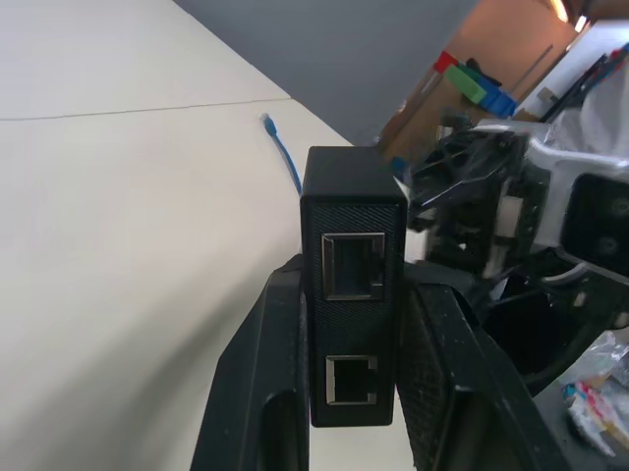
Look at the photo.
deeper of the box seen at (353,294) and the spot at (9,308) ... the spot at (9,308)
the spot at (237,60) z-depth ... 64.2 cm
